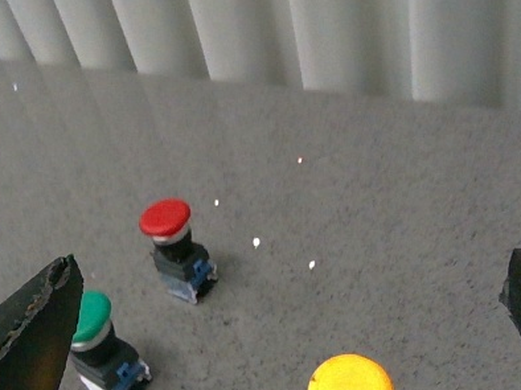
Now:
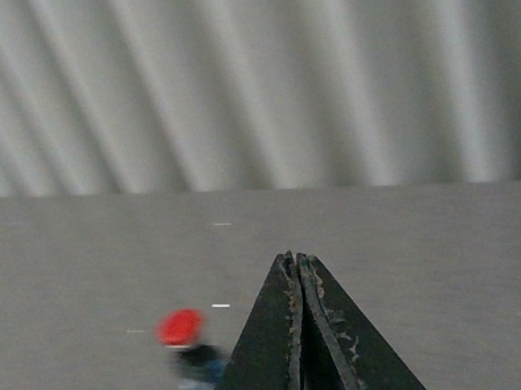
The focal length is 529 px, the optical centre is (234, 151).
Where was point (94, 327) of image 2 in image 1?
[81, 203]
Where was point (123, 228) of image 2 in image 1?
[128, 107]
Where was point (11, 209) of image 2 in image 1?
[16, 73]
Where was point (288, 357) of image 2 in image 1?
on the gripper
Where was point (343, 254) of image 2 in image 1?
[362, 167]
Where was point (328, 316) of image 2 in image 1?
on the gripper
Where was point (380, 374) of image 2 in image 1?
on the gripper
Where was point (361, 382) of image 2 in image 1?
on the gripper
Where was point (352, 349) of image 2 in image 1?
on the gripper
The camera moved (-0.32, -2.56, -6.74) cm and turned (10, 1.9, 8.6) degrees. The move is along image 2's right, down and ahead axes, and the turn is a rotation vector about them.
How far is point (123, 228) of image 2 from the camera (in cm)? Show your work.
Match in image 1: (128, 107)
Lens distortion: small
Corrected for the turn = (128, 107) rotated by (-10, -1.9, -8.6) degrees = (111, 217)
Disparity in x = 111 - 123 = -12 px
Pixels from centre = 111 - 234 = -123 px
Depth = (focal length × move right - pixels from centre × move ahead) / disparity = (529 × (-0.32) - (-123) × (-6.74)) / (-12) = (-169.28 - 829.02) / (-12) = -998.3 / (-12) = 83.2 cm
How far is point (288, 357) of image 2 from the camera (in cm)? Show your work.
Match in image 1: it moves with the camera, so can't triangulate
Depth ≈ 7.1 cm
